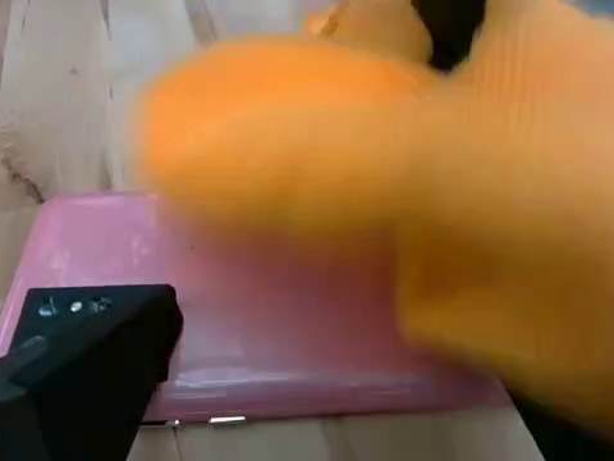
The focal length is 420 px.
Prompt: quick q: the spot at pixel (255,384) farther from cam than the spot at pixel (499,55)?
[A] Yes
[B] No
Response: A

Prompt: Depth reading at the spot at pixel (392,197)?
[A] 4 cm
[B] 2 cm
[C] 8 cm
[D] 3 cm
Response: C

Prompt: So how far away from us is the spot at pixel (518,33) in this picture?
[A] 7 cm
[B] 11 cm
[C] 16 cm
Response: A

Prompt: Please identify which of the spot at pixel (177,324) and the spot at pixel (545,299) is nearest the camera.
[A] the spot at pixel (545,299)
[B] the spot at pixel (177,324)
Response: A

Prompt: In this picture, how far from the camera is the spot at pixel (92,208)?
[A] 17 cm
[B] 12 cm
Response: B

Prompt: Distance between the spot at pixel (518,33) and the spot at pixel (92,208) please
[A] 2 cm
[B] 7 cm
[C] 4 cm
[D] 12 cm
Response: D

